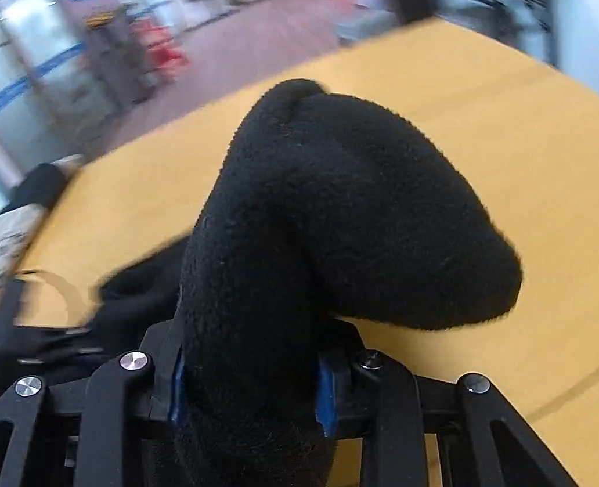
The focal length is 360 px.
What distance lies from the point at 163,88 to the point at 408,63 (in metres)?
4.174

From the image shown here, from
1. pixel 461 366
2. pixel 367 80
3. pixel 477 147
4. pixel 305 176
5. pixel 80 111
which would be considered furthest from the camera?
pixel 80 111

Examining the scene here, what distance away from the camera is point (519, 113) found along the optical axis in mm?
418

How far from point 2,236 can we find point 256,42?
406.1 cm

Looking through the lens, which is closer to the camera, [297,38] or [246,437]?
[246,437]

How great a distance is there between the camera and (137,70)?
3.775 meters

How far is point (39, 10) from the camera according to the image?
2.251 meters

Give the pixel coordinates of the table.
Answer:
(588, 225)

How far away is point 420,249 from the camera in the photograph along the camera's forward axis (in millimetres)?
77

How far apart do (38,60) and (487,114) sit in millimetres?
3507

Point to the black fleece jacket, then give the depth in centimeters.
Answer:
(344, 225), 7.6 centimeters

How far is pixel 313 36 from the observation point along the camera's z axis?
10.763ft

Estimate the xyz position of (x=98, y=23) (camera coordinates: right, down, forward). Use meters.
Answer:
(-2.354, -2.596, 3.146)

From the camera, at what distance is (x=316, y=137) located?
82mm

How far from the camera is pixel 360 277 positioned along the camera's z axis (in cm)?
7.9

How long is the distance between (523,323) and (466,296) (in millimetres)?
232

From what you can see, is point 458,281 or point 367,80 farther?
point 367,80

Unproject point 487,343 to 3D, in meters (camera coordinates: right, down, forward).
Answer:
(0.154, 0.084, 0.252)

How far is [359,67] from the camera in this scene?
26.64 inches
